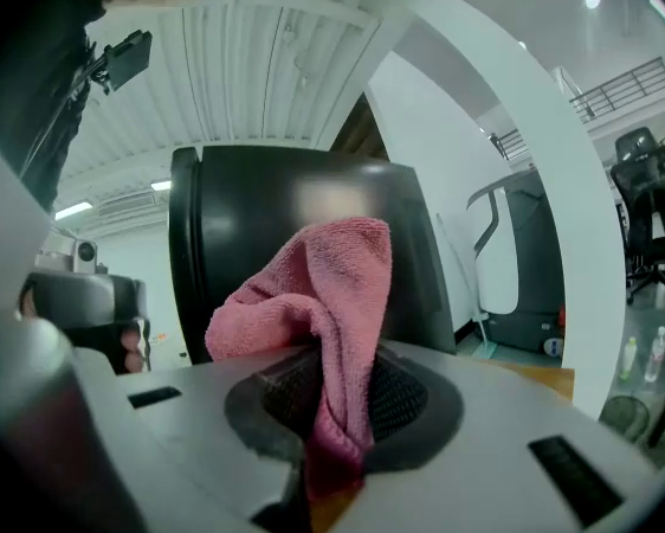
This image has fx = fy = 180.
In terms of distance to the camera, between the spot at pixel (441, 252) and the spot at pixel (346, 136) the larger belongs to the spot at pixel (346, 136).
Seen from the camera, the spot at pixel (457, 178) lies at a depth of 4.7 feet.
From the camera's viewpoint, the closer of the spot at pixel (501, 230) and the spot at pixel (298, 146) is the spot at pixel (501, 230).
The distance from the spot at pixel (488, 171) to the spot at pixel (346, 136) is 7.1 feet.
